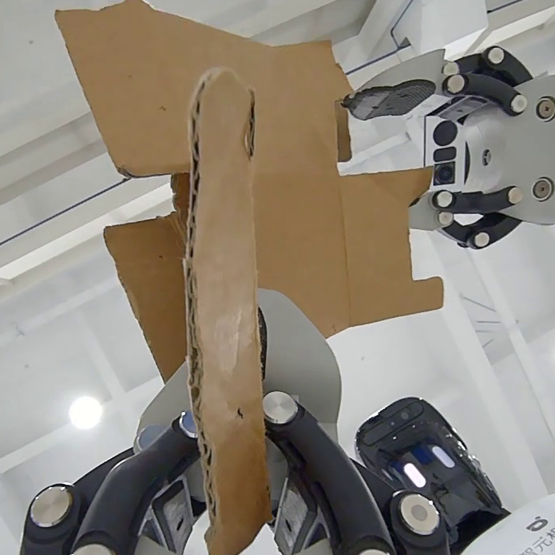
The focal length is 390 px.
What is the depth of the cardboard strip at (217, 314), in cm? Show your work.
Physical size ~ 1.6 cm
Endpoints: (185, 315), (259, 313)
Apparent size = sqrt((259 - 185)**2 + (315 - 313)**2) = 74 px
Depth = focal length * physical size / apparent size = 390 * 1.6 / 74 = 8.4 cm
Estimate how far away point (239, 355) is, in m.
0.081
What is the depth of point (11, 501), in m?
4.177
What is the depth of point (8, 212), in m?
3.627
